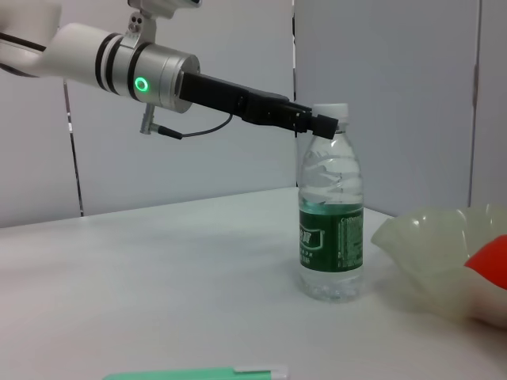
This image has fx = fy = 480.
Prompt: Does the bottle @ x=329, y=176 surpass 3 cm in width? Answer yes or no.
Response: yes

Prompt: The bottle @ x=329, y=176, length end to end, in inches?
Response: 7.0 in

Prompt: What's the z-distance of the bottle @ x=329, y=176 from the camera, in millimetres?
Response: 416 mm

